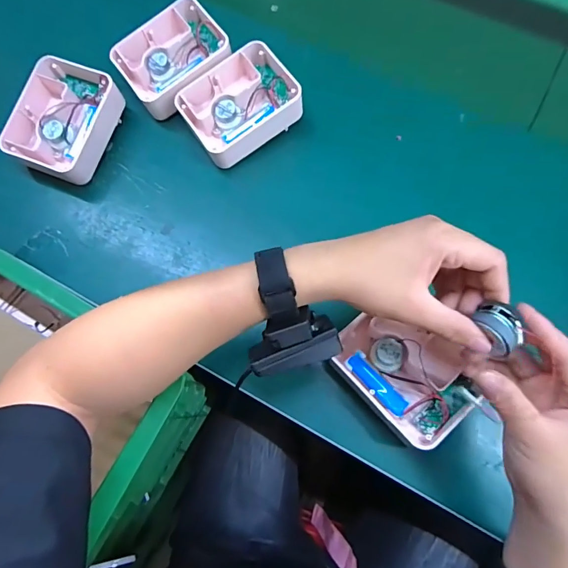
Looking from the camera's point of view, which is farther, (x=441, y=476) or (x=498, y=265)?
(x=441, y=476)

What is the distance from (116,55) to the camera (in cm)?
48.1

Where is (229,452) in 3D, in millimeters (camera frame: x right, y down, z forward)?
(-75, 233, 541)

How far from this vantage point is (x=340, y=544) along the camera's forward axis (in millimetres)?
553

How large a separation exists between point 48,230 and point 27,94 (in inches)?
6.36

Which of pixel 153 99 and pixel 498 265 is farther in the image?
pixel 153 99

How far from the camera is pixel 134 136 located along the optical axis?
0.49 m

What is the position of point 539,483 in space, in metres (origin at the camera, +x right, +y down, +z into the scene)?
(0.177, 0.138, 0.278)

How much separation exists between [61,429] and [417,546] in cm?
46.8

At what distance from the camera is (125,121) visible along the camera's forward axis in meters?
0.50

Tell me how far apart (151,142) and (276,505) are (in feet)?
1.69

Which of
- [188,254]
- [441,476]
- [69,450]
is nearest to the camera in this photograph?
[69,450]

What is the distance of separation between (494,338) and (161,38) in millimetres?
512

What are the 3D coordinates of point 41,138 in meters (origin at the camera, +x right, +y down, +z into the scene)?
(-0.281, -0.169, 0.451)

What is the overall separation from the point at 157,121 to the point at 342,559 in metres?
0.63

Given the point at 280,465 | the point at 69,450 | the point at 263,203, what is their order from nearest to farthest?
the point at 69,450 < the point at 263,203 < the point at 280,465

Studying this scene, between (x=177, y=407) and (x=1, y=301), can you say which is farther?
(x=1, y=301)

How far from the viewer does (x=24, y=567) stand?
0.19m

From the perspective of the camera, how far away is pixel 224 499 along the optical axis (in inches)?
20.37

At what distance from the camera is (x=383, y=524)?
0.56 m

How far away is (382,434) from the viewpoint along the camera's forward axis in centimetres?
39.9

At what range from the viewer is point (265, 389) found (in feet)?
1.33

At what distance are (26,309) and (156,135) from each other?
27.3 centimetres
